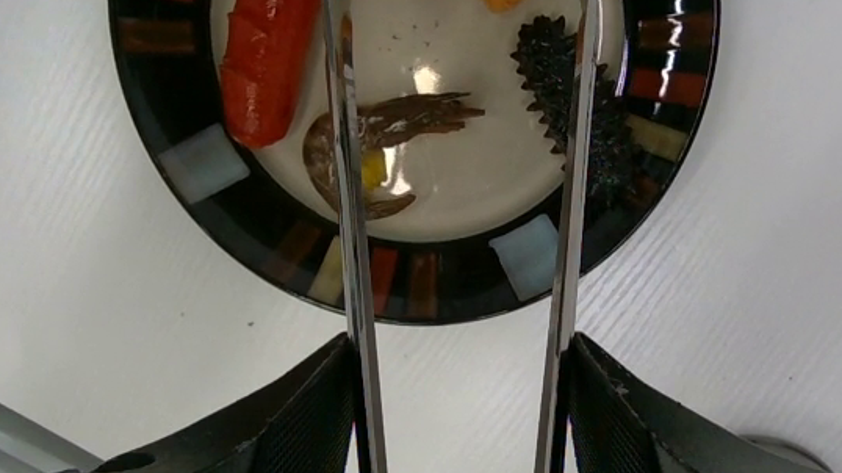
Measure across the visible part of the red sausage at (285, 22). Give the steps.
Actual size ≈ 2.8 cm
Opposite edges: (234, 8), (314, 30)
Apparent size = √((314 − 234)² + (30 − 8)²) = 83 px
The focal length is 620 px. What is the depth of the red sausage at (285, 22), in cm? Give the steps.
Distance from the camera = focal length × actual size ÷ apparent size = 620 × 2.8 ÷ 83 = 20.9 cm
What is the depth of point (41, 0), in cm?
24.7
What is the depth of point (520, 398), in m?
0.287
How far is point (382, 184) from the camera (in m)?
0.250
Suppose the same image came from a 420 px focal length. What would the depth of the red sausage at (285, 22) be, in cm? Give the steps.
Distance from the camera = focal length × actual size ÷ apparent size = 420 × 2.8 ÷ 83 = 14.2 cm
